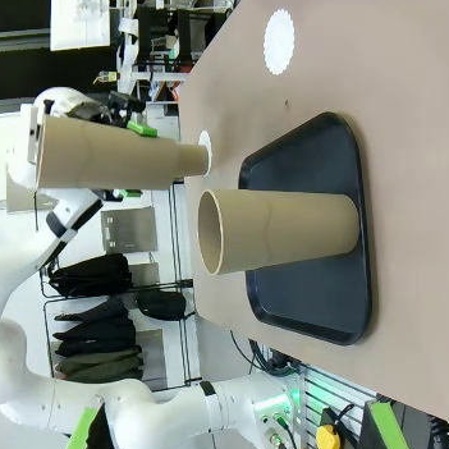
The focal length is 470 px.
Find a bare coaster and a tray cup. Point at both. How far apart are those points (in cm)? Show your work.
Bare coaster: pixel (280, 41), depth ≈ 59.2 cm
Tray cup: pixel (279, 230), depth ≈ 44.2 cm
Difference across the image ≈ 29.2 cm
Depth difference = 59.2 - 44.2 = 15.0 cm
Total distance = √(difference across the image² + depth difference²) = √(29.2² + 15.0²) = 32.8 cm
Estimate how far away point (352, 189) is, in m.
0.48
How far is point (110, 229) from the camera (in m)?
4.12
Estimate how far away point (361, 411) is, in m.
0.76
